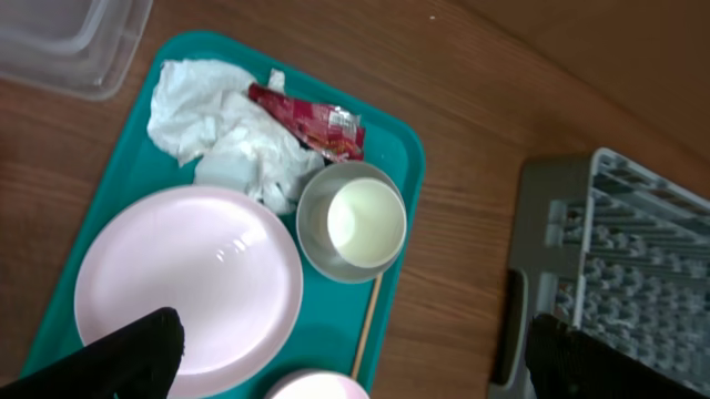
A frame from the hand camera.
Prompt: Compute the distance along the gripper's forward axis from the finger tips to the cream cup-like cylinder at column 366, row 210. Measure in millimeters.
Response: 222 mm

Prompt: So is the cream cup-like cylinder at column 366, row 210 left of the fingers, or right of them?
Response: right

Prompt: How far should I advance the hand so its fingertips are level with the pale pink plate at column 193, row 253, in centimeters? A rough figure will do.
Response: 21 cm

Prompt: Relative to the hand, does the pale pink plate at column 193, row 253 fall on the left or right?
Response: left

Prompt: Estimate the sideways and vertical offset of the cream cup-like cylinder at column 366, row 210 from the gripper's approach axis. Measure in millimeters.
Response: 10 mm right; 81 mm down

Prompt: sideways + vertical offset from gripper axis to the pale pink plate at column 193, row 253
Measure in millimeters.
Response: 150 mm left; 119 mm down

